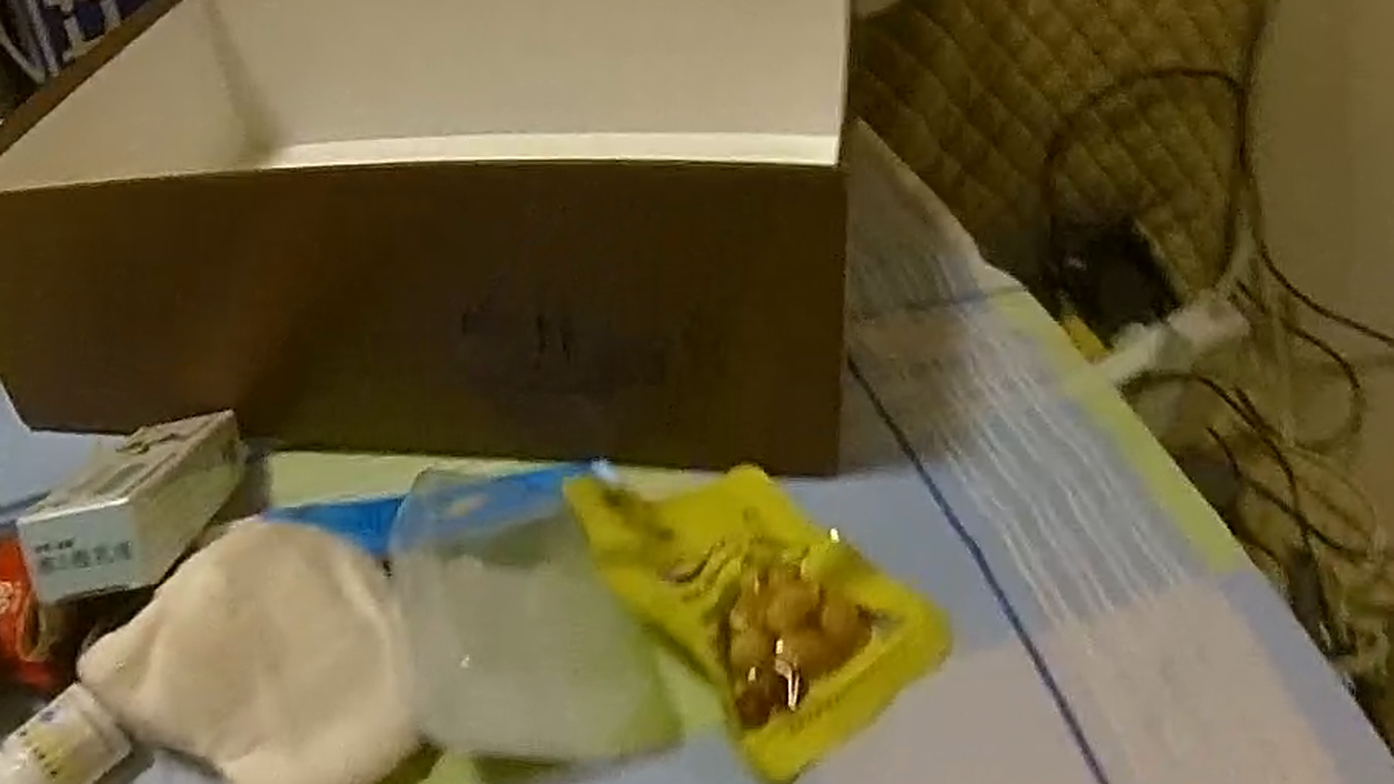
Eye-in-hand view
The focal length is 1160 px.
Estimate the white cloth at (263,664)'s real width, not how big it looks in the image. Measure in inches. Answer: ~3.0 in
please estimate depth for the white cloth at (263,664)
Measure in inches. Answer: ~12.0 in
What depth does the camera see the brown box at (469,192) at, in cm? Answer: ~32.6 cm
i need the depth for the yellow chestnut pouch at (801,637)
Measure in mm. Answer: ~316 mm
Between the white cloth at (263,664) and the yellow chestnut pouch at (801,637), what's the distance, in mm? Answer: ~148 mm
